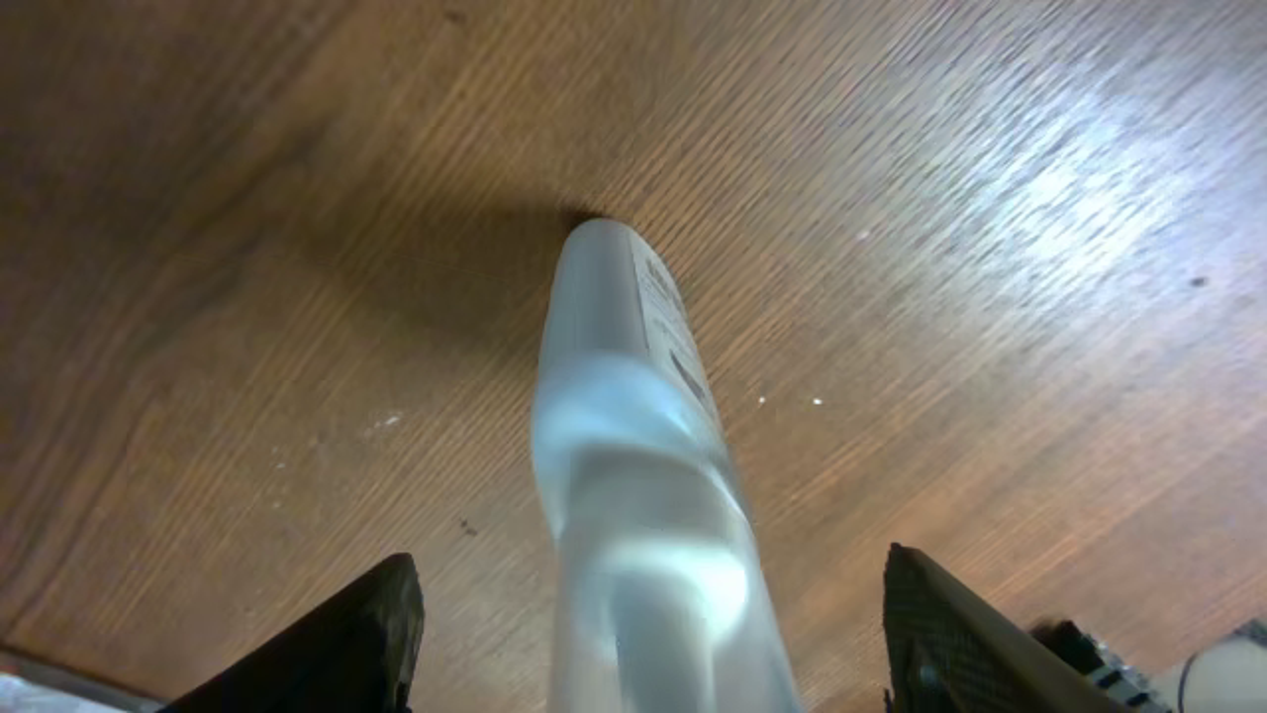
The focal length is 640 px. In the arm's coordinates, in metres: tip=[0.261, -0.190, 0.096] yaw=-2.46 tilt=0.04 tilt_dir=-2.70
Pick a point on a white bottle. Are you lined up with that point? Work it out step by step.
White bottle: pixel (626, 545)
Going straight down, the gripper lands at: (614, 319)
Offset right in the picture ≈ 0.001 m
Offset up in the picture ≈ 0.012 m (measured in the arm's xy plane; from this camera angle, the point appears below the landing spot)
Picture right, in the arm's axes = (cos(yaw), sin(yaw)) = (cos(-2.46), sin(-2.46)) = (-0.777, -0.630)
Picture up, in the arm's axes = (-sin(yaw), cos(yaw)) = (0.630, -0.777)
Move = offset right × picture right + offset up × picture up = 0.001 × (-0.777, -0.630) + 0.012 × (0.630, -0.777) = (0.007, -0.010) m
New position = tip + move = (0.261, -0.190) + (0.007, -0.010) = (0.268, -0.200) m
Distance to move = √(0.007² + (-0.010)²) = 0.012 m
Lined up (within 0.02 m)? 0.012 < 0.02, so yes
